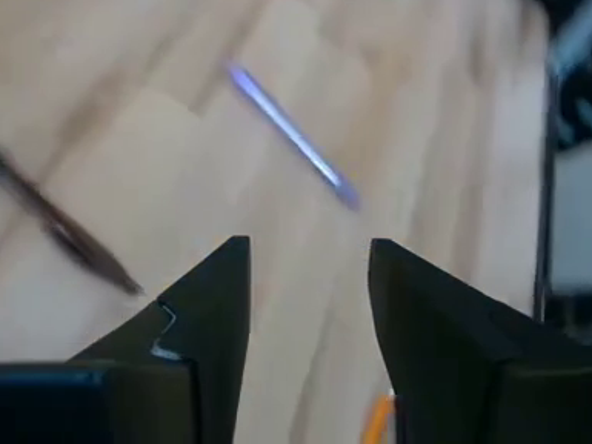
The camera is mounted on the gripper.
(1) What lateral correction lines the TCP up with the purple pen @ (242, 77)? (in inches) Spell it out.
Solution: left: one inch
